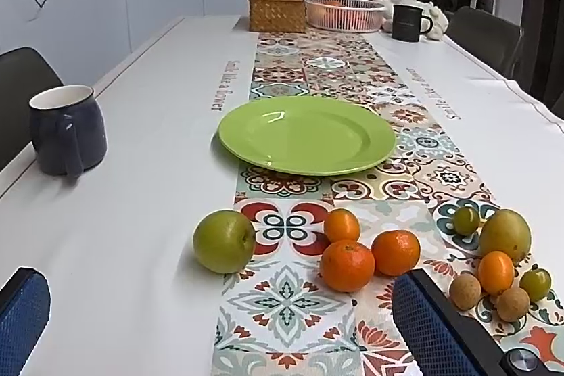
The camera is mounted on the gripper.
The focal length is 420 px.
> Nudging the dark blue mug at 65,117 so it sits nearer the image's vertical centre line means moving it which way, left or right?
right
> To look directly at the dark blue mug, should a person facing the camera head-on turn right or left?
right
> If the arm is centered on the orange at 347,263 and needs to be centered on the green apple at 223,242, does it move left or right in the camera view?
left
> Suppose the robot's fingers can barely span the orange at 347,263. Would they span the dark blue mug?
no
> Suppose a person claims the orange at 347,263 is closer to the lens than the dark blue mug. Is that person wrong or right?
right
